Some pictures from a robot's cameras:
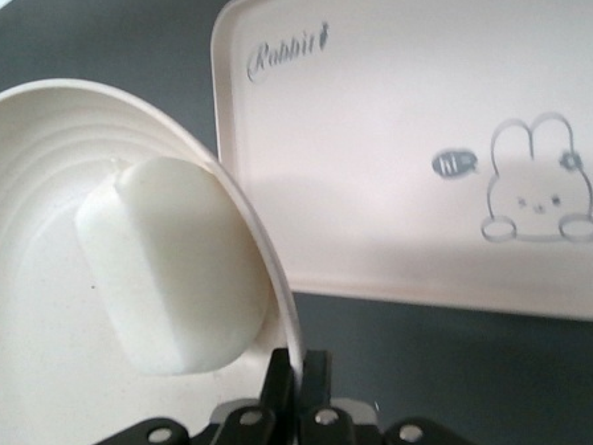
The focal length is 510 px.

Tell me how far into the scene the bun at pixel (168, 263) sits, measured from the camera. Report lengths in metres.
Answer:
0.162
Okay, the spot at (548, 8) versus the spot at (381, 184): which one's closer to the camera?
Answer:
spot at (548, 8)
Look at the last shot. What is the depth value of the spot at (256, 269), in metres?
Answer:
0.177
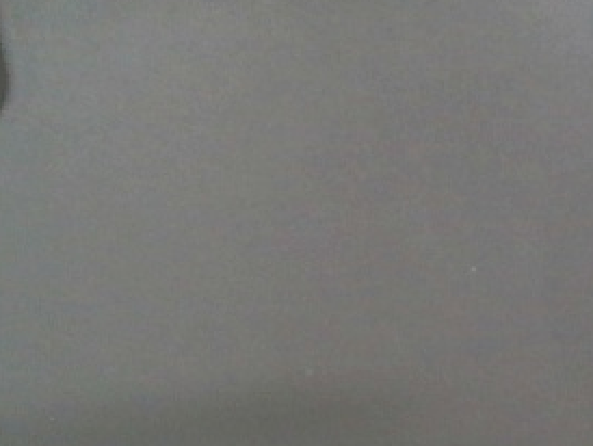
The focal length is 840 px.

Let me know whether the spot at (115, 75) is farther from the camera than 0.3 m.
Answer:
Yes.
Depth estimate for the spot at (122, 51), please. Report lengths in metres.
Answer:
0.546
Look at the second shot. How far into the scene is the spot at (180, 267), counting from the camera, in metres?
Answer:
0.552
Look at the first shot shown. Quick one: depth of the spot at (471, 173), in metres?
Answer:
0.279
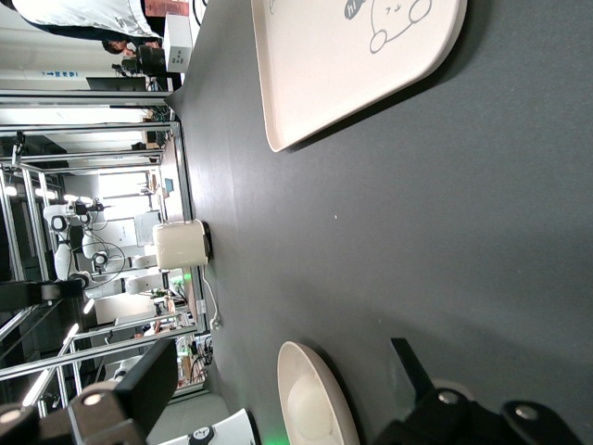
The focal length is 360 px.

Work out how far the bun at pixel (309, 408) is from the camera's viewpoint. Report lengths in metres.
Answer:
0.373
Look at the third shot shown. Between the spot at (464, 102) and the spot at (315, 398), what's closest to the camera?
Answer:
spot at (464, 102)
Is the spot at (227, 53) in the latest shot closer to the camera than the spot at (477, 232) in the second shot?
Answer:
No.
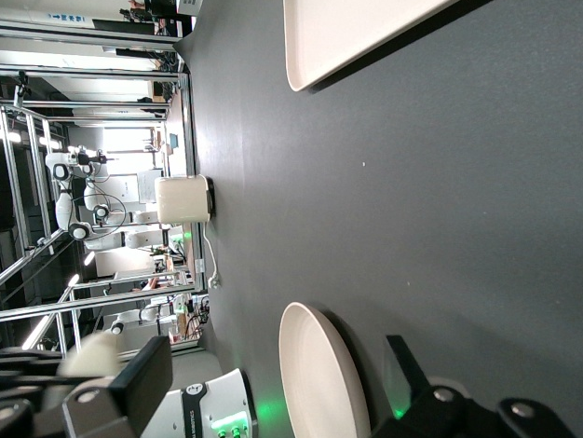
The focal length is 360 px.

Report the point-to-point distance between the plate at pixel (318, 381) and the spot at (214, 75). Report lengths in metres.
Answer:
0.778
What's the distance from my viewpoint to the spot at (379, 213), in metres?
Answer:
0.277
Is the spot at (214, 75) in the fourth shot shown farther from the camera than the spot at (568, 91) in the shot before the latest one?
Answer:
Yes.
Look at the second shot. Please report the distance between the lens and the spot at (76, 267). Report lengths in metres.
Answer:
0.568
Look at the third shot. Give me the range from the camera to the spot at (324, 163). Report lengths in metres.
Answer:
0.343
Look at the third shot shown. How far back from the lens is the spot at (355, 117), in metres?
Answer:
0.284
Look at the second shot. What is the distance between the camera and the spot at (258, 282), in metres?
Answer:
0.541
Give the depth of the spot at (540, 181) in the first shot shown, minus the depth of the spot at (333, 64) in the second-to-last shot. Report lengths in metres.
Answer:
-0.045
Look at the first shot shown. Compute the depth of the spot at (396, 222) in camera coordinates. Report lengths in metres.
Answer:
0.318
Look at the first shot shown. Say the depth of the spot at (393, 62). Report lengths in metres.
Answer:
0.309
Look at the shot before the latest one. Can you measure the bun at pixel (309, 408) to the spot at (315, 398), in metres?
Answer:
0.011
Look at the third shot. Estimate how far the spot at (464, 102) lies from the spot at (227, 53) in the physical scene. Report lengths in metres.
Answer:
0.563
